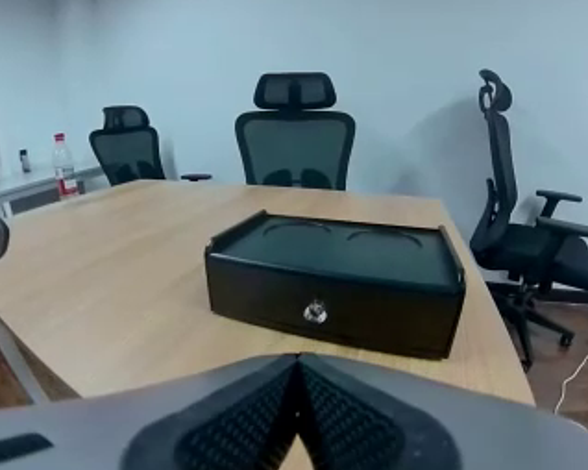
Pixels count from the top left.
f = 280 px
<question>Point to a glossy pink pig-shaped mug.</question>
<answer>I'd need a view that shows the glossy pink pig-shaped mug, and this one doesn't.</answer>
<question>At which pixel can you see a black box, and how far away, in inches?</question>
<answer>(335, 280), 9 inches</answer>
